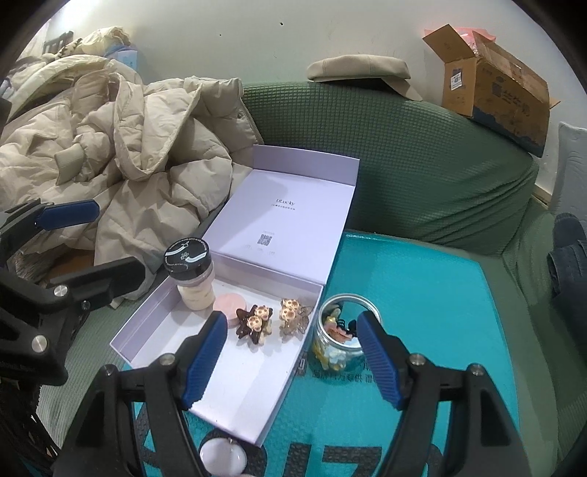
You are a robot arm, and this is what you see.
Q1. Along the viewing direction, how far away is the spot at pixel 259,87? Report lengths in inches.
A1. The depth is 14.6 in.

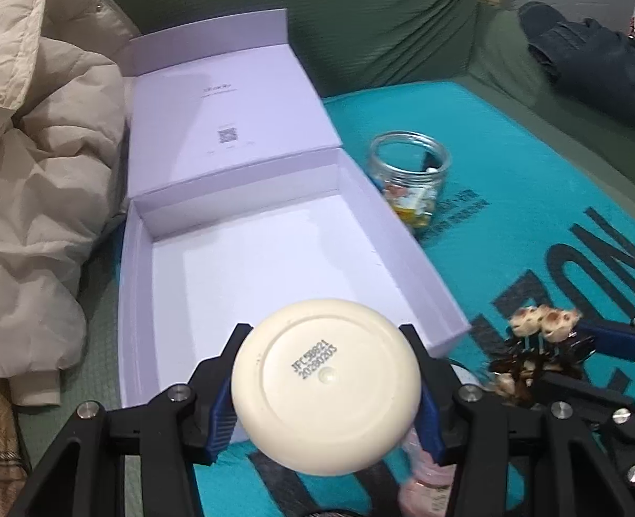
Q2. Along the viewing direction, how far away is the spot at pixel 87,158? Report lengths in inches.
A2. The depth is 9.6 in.

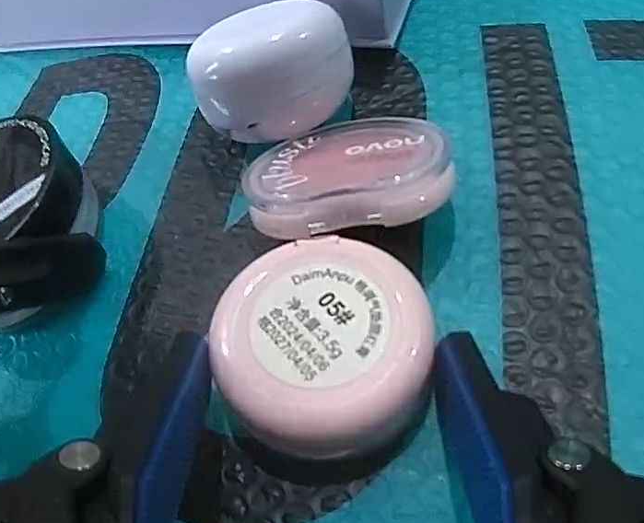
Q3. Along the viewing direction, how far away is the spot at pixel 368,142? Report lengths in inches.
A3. The depth is 5.6 in.

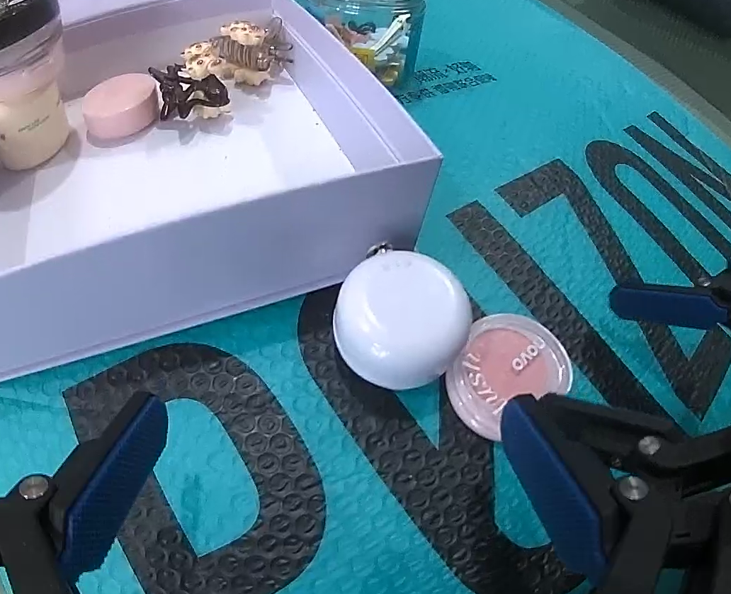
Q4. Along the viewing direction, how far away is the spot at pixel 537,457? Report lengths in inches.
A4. The depth is 3.7 in.

